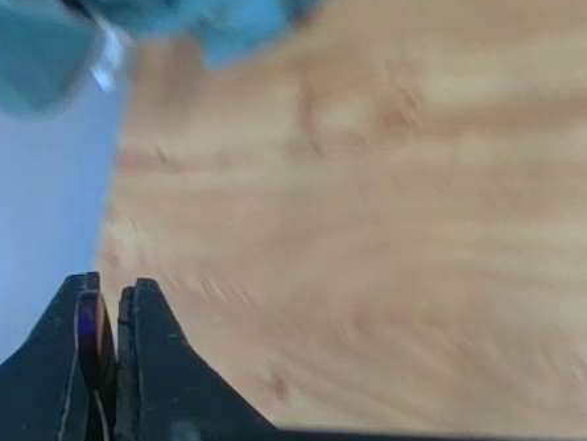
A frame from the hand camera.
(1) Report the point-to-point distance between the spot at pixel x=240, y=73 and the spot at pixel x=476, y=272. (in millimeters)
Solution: 283 millimetres.
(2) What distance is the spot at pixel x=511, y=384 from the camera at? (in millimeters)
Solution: 369 millimetres.
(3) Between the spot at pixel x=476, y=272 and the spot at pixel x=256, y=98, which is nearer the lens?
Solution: The spot at pixel x=476, y=272.
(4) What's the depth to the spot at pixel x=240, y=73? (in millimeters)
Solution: 619 millimetres.
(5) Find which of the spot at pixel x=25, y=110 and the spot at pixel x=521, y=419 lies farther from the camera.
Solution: The spot at pixel x=25, y=110.
